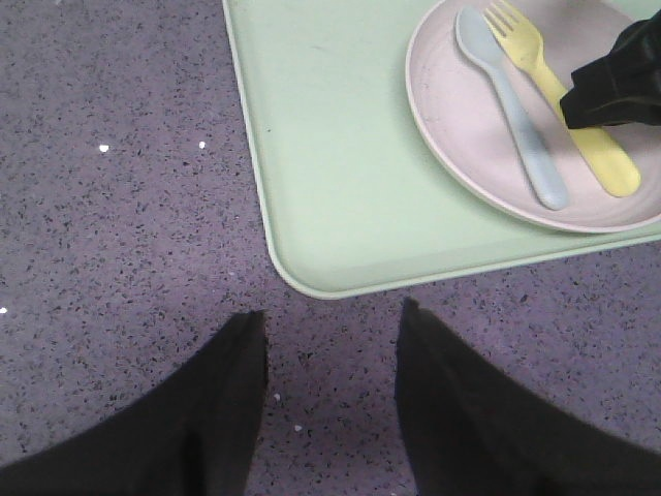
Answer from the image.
The distance between the lens and the plate at pixel (454, 133) is 33.1 cm.
Between the spot at (34, 303) and the tray at pixel (319, 155), the nearer to the camera turns out to be the spot at (34, 303).
The spot at (318, 394) lies at roughly 25.9 cm from the camera.
The straight-line distance between the tray at pixel (319, 155) and the plate at pixel (454, 133) is 9.0 cm.
As the crow flies, the spot at (626, 275) to the spot at (34, 303) is 33.3 cm.
From the viewpoint of this photo, the spot at (175, 361) is 25.8 cm away.
The spot at (591, 190) is at a depth of 32.2 cm.
